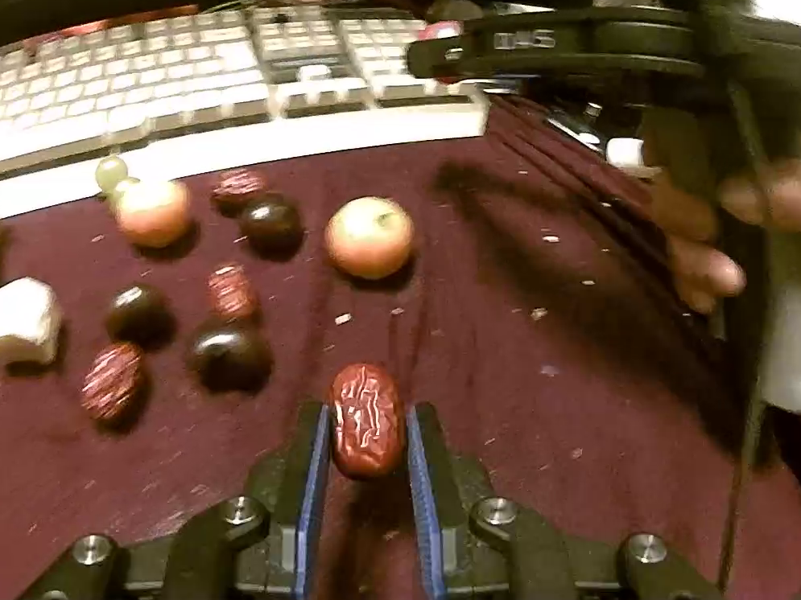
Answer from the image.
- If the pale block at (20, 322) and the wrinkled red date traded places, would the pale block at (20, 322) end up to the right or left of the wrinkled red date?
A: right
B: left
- A
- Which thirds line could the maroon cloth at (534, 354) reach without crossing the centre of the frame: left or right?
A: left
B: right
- B
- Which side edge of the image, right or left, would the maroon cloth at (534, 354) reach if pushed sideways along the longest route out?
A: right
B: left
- B
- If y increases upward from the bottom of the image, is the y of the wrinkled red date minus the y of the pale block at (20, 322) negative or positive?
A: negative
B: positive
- A
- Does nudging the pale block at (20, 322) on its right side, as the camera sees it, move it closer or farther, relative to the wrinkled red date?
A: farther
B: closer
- A
